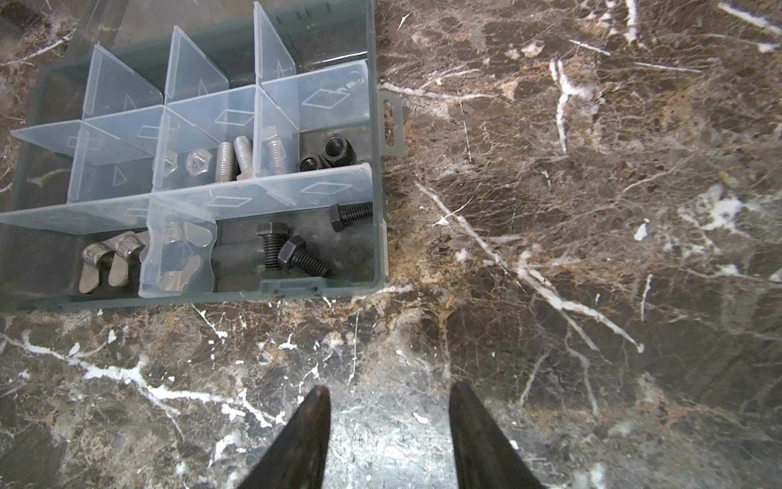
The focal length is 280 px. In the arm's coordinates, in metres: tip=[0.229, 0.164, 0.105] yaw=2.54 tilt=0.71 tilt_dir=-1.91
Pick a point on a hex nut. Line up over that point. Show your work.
Hex nut: at (294, 243)
Going straight down, the gripper lands at: (418, 353)
Gap right in the image ≈ -0.083 m
Gap up in the image ≈ 0.069 m
Image right, in the arm's axes = (cos(yaw), sin(yaw)) = (cos(2.54), sin(2.54)) = (-0.824, 0.566)
Image up, in the arm's axes = (-sin(yaw), cos(yaw)) = (-0.566, -0.824)
Move = gap right · image right + gap up · image up = -0.083 · (-0.824, 0.566) + 0.069 · (-0.566, -0.824) = (0.029, -0.104) m
Goal = tip + move = (0.229, 0.164) + (0.029, -0.104) = (0.258, 0.060) m
Length of the move = √(0.029² + (-0.104)²) = 0.108 m
Lined up before the move (within 0.02 m)? 0.108 ≥ 0.02, so no
